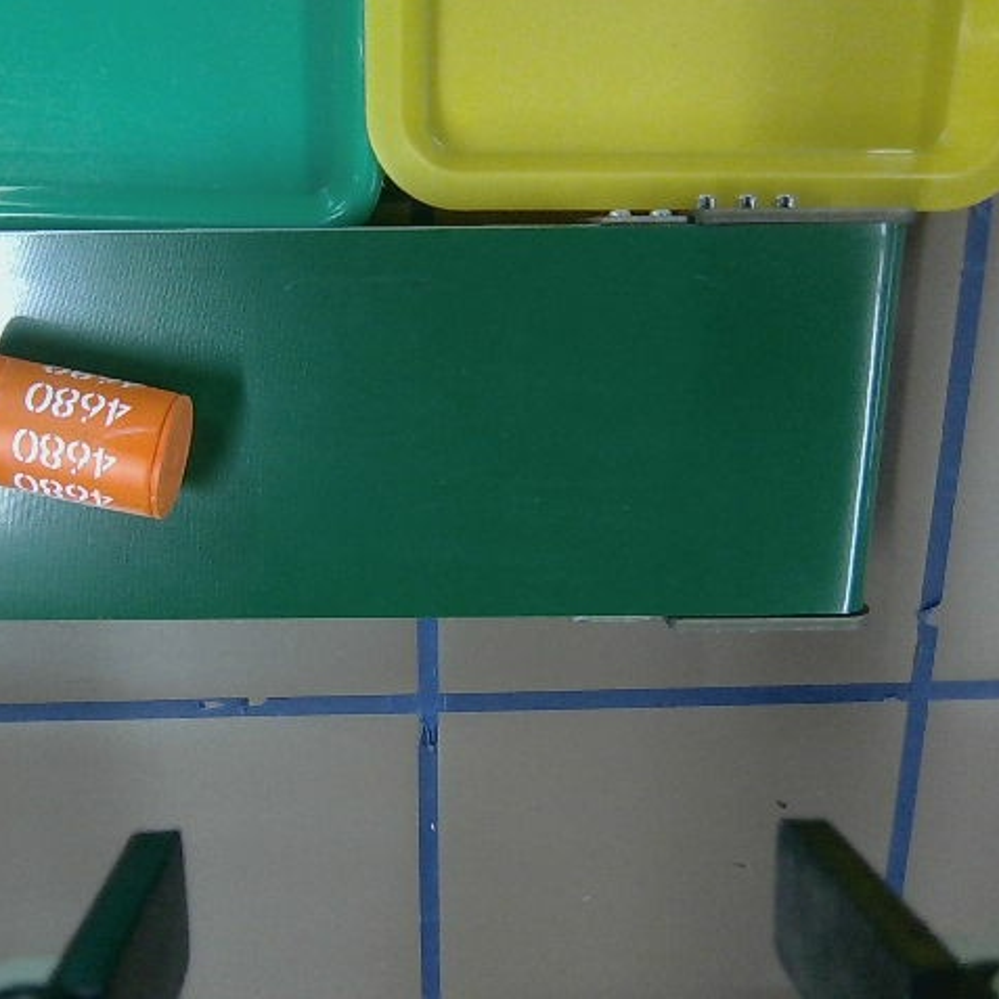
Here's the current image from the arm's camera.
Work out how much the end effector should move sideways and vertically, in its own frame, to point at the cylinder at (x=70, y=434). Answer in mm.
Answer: left 130 millimetres and up 59 millimetres
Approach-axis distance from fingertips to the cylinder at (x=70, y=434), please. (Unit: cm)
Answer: 19.3 centimetres
